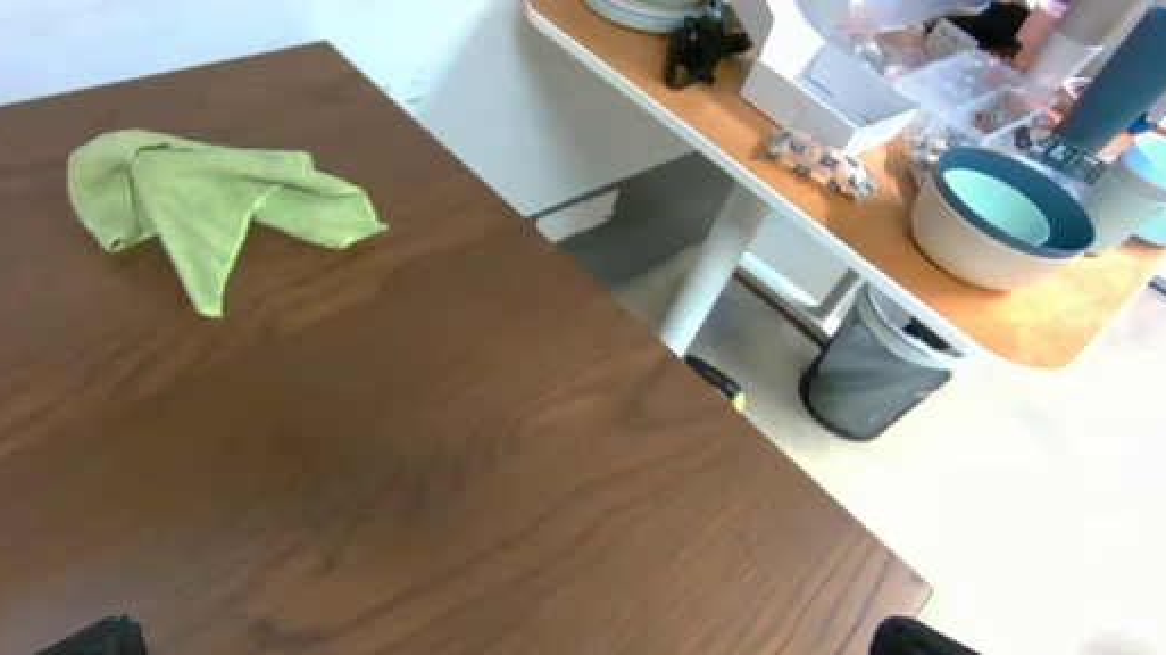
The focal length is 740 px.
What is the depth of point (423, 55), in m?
0.948
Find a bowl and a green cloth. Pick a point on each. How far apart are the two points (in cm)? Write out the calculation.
Bowl: at (998, 262), depth ≈ 74.1 cm
Green cloth: at (155, 183), depth ≈ 55.6 cm
Offset across the image ≈ 76.8 cm
Depth offset = 74.1 - 55.6 = 18.5 cm
Distance = sqrt(offset across the image^2 + depth offset^2) = sqrt(76.8^2 + 18.5^2) = 79.0 cm
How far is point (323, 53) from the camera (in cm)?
79.9
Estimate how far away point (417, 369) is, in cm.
56.3
